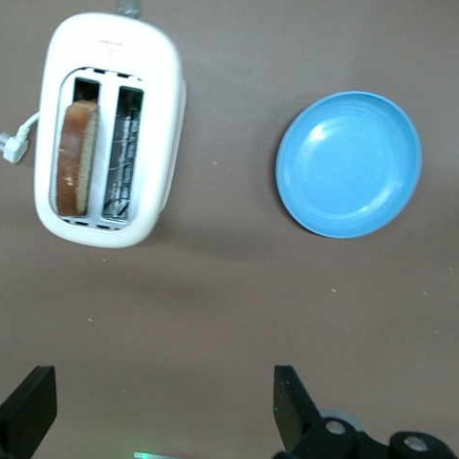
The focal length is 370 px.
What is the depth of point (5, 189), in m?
0.522
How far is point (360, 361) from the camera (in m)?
0.603
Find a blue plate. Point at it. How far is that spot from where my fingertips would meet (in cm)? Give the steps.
Where the fingertips would meet: pixel (166, 373), depth ~ 16.4 cm
Blue plate: pixel (349, 163), depth ~ 51.8 cm
Ahead = object depth - fingertip depth = 51.8 - 16.4 = 35.4 cm
Right of the fingertips ~ 23.5 cm
Down from the fingertips ~ -16.1 cm
Straight-line distance = sqrt(ahead**2 + right**2 + down**2) = sqrt(35.4**2 + 23.5**2 + (-16.1)**2) = 45.4 cm
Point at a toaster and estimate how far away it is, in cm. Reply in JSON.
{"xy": [113, 96], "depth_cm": 35.1}
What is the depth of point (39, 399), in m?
0.134
